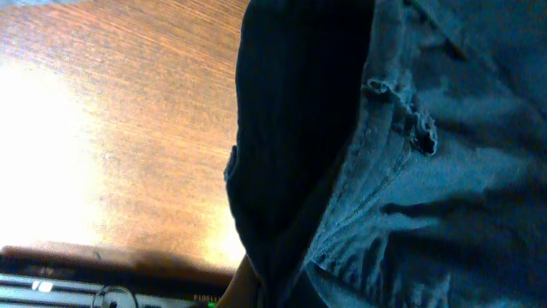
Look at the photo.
Prompt: Depth estimate for pixel column 169, row 280, please.
Response: 0.290 m.

Prompt: Is pixel column 185, row 279 nearer the camera than pixel column 450, row 20, or is it the reverse?
Response: Pixel column 450, row 20.

Prompt: Depth estimate for pixel column 8, row 116, please.
Response: 0.204 m.

Prompt: Tell me the distance from the viewpoint to pixel column 508, row 33.
Response: 0.226 m.

